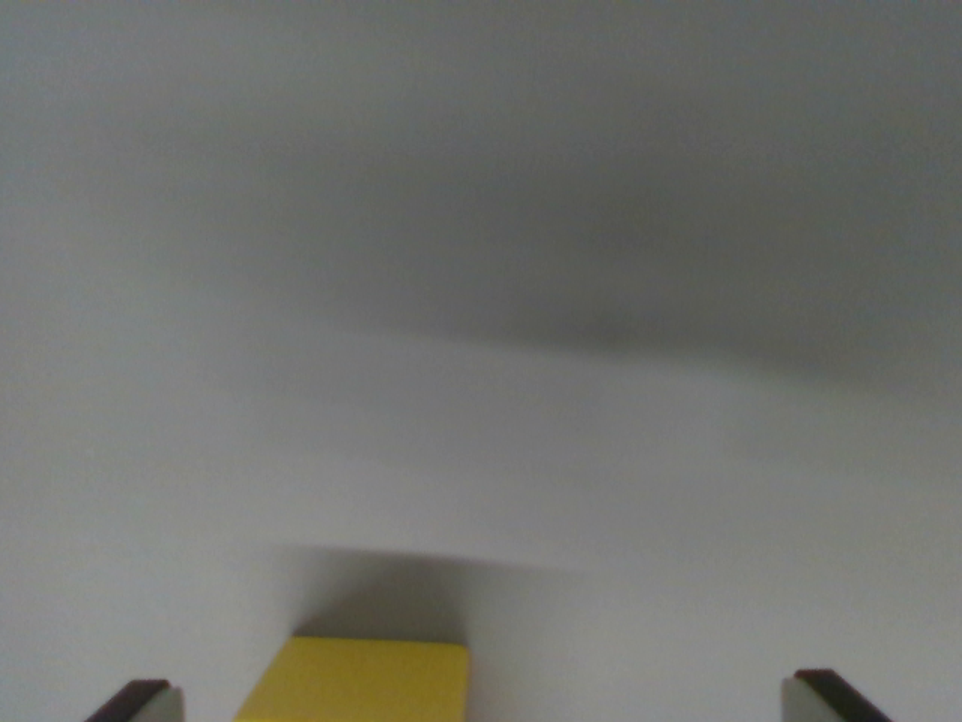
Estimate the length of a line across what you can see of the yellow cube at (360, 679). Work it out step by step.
True size ≈ 4.4 cm
Edges: (260, 679), (466, 679)
Size in pixels = 466 - 260 = 206 px
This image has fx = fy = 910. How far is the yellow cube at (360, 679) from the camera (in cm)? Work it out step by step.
Depth = focal length * true size / size in pixels = 910 * 4.4 / 206 = 19.4 cm
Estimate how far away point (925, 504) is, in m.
0.211
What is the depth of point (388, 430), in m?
0.214
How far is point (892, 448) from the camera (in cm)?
21.0
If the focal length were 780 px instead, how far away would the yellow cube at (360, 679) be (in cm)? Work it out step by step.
Depth = focal length * true size / size in pixels = 780 * 4.4 / 206 = 16.7 cm
